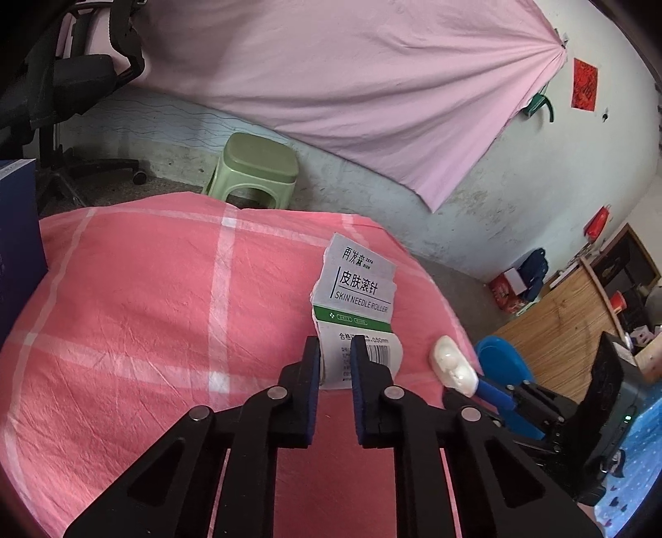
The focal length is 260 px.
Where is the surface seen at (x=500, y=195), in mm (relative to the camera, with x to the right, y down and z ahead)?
(901, -447, 1087)

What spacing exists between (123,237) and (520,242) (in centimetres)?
199.8

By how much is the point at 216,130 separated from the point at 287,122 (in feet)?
0.798

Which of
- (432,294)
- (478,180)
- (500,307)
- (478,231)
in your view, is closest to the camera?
(432,294)

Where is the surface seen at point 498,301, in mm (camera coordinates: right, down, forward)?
(1339, 183, 1717)

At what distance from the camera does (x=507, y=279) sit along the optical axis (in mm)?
1673

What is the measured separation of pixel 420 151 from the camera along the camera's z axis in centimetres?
83.5

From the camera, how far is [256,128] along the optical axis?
700 millimetres

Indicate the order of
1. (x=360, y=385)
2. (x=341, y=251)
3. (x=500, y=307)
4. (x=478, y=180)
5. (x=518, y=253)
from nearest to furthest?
1. (x=360, y=385)
2. (x=341, y=251)
3. (x=478, y=180)
4. (x=518, y=253)
5. (x=500, y=307)

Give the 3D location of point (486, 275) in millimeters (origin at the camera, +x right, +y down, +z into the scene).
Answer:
(1191, -32, 1694)

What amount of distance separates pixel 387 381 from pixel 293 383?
3.5 cm

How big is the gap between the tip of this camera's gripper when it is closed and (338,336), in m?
0.015

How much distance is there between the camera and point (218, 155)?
75.1 cm

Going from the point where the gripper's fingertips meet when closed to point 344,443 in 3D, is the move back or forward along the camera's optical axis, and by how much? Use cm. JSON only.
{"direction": "back", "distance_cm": 2.5}

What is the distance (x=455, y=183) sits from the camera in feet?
2.888

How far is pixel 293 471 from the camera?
8.5 centimetres

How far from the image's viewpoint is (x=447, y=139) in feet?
2.601

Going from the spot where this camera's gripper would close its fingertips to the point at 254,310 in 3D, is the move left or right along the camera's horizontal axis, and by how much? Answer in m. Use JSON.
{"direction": "left", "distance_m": 0.038}

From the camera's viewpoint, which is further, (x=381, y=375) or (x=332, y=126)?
(x=332, y=126)

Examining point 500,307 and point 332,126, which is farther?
point 500,307

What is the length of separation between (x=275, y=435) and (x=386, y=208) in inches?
44.10

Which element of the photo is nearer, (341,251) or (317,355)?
(317,355)

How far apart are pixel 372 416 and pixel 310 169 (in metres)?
0.934

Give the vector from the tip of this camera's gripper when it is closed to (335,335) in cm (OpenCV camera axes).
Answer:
(0.2, -0.9, -1.3)

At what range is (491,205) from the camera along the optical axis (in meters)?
1.139

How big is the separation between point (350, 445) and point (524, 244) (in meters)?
1.986

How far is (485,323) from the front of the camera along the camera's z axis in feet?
4.673
